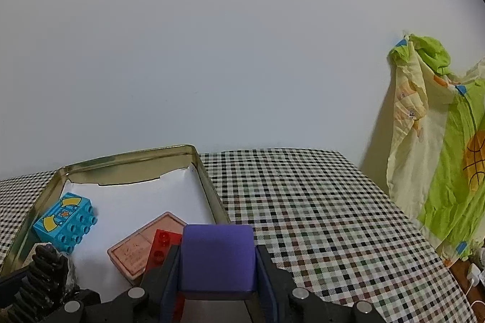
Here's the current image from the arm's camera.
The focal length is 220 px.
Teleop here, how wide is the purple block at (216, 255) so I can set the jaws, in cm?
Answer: Around 3.7cm
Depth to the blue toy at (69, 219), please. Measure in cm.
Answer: Around 18.5cm
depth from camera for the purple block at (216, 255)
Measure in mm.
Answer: Around 107mm
